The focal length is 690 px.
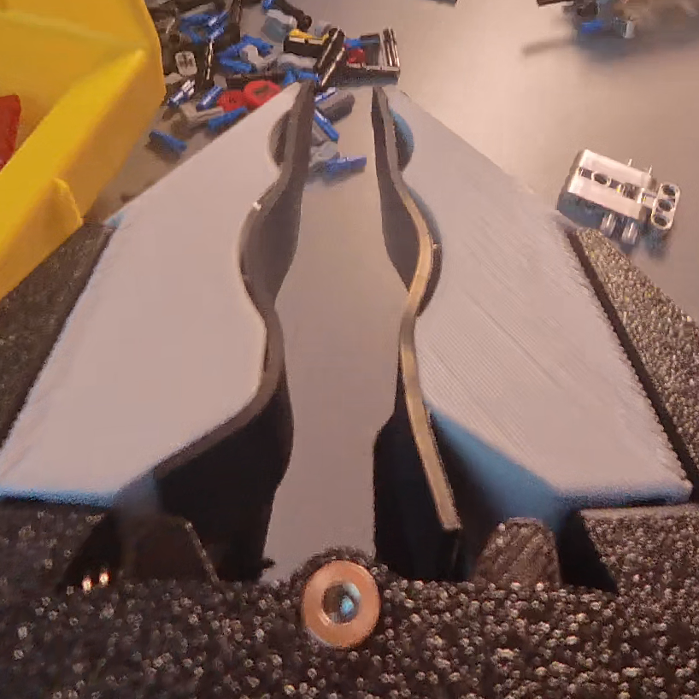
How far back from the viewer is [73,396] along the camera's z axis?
77 mm

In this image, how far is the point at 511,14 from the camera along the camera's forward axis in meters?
0.301

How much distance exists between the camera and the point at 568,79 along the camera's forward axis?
0.283 m

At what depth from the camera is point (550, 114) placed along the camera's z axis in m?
0.273

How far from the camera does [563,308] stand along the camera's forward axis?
3.36 inches

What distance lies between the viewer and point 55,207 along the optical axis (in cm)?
18.3

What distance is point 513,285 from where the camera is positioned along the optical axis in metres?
0.088

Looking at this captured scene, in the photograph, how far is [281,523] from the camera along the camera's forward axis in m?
0.200

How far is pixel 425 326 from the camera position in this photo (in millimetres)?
83
